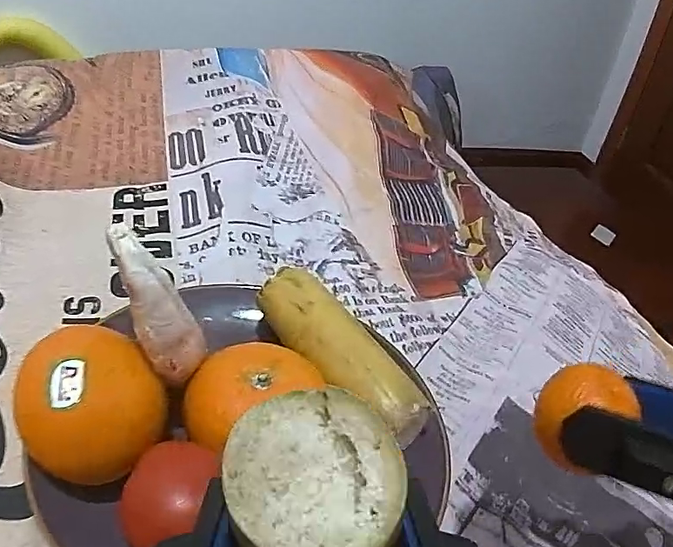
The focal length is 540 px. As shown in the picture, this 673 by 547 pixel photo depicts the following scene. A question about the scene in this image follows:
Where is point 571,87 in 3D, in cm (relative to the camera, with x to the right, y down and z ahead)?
(91.7, -76.0, 188.2)

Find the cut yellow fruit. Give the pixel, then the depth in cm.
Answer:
(314, 492), 9.4 cm

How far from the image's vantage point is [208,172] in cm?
40.6

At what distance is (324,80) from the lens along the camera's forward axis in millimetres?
531

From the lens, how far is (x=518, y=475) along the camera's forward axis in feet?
0.84

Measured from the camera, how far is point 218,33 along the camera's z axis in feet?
4.01

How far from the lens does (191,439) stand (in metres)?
0.21

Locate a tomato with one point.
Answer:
(166,496)

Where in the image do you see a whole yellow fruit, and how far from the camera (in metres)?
(340, 344), 0.244 metres

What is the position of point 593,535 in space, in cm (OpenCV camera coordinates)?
(13.6, 13.1, 23.1)

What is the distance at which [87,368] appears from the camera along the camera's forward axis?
0.18 m

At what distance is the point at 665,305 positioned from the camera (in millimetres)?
1527

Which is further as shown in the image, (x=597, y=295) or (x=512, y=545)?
(x=597, y=295)

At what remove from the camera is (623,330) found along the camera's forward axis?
14.79 inches

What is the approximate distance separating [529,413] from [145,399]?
8.29 inches

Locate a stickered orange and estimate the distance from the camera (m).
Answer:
[89,403], 0.178 m

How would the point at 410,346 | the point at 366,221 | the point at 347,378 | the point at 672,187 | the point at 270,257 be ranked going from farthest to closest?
the point at 672,187 > the point at 366,221 > the point at 270,257 > the point at 410,346 > the point at 347,378

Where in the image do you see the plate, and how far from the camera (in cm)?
(75, 536), 17.3 cm

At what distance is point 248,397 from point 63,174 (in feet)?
0.94

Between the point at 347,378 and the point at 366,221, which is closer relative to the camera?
the point at 347,378

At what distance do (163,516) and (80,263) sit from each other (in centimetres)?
21.1

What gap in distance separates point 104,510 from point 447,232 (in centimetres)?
32.0
